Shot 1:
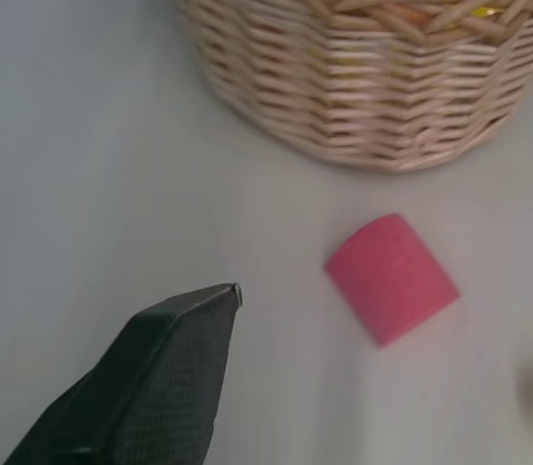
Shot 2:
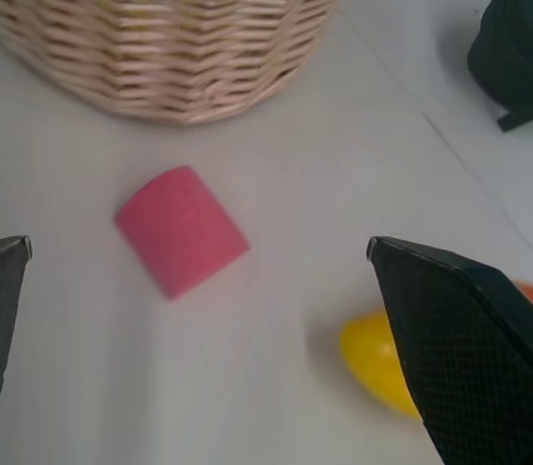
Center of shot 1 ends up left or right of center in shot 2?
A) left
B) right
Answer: A)
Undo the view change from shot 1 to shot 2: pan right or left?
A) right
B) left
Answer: B)
